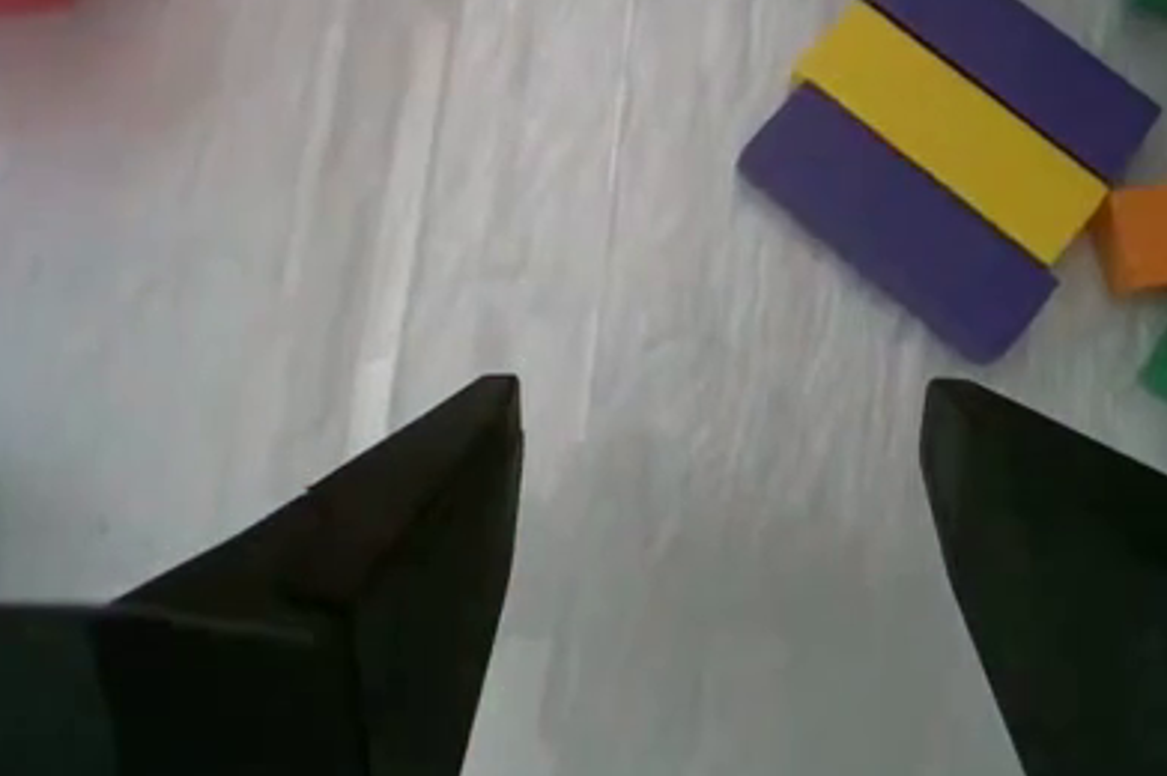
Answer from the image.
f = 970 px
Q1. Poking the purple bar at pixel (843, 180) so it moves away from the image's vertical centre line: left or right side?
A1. left

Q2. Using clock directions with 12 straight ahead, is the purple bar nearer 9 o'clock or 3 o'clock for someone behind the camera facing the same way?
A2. 3 o'clock

